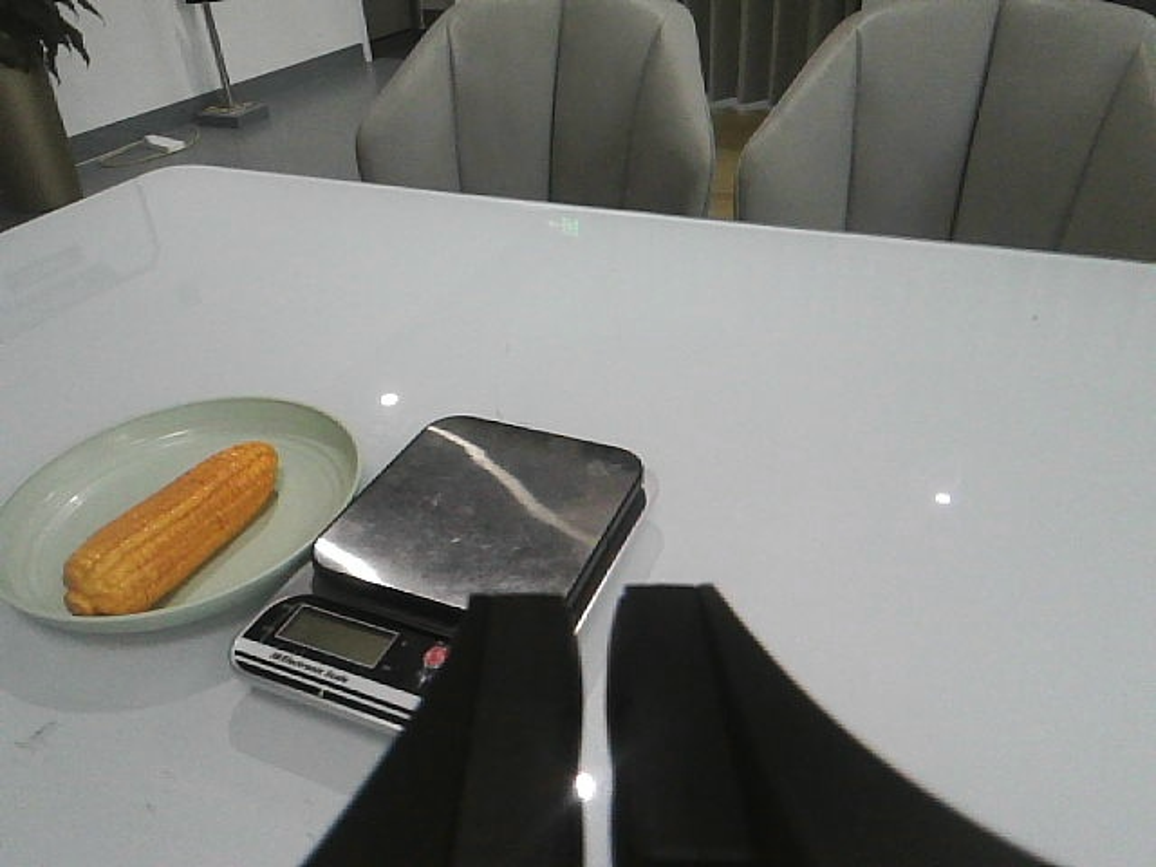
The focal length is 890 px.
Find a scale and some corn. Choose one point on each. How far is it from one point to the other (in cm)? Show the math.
Scale: pixel (488, 506), depth ≈ 46.3 cm
Corn: pixel (150, 550), depth ≈ 44.5 cm
Offset across the image ≈ 16.7 cm
Depth offset = 46.3 - 44.5 = 1.8 cm
Straight-line distance = √(offset across the image² + depth offset²) = √(16.7² + 1.8²) = 16.8 cm
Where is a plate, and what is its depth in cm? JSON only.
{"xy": [105, 474], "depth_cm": 54.9}
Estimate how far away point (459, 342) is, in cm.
70.2
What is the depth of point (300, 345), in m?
0.708
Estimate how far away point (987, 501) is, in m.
0.512
